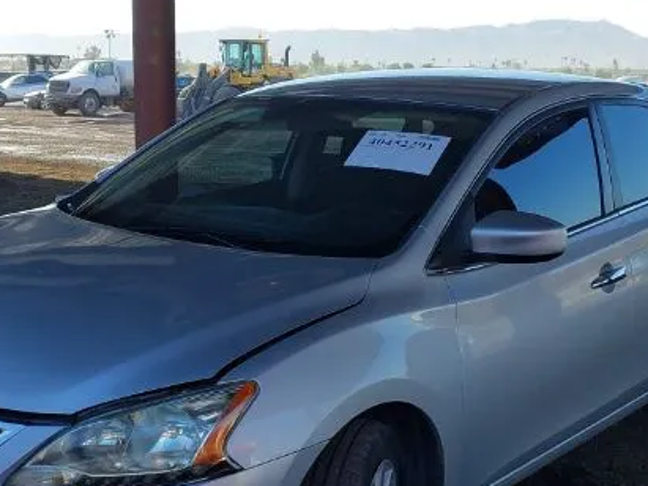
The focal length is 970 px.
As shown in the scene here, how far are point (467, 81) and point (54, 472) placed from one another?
239cm

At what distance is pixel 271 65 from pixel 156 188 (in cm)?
3389

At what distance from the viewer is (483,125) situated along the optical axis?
3.42 m

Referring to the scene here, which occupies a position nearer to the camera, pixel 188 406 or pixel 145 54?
pixel 188 406

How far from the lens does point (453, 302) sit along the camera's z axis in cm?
293

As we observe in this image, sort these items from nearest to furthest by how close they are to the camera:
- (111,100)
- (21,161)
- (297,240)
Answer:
(297,240)
(21,161)
(111,100)

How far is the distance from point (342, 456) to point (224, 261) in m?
0.74

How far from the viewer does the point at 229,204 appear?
356 cm

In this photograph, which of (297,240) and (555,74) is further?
(555,74)

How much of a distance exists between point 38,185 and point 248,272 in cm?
1108

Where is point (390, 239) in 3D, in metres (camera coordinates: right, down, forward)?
(0.20, -0.01, 3.02)

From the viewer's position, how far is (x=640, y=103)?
14.4 ft

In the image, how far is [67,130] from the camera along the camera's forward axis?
2685cm

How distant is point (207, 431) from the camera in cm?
228

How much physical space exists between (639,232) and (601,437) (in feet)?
3.82

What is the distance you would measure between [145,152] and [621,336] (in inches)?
82.0

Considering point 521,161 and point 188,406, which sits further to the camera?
point 521,161

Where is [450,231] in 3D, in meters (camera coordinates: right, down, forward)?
(0.39, -0.03, 3.06)

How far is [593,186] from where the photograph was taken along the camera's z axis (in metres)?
3.77

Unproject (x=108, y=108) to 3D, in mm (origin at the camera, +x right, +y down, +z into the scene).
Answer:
(-8404, -5217, 37793)

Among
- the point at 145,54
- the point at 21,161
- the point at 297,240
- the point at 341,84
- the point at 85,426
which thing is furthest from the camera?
the point at 21,161

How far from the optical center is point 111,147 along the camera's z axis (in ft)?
68.3

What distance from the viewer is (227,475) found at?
2264 mm
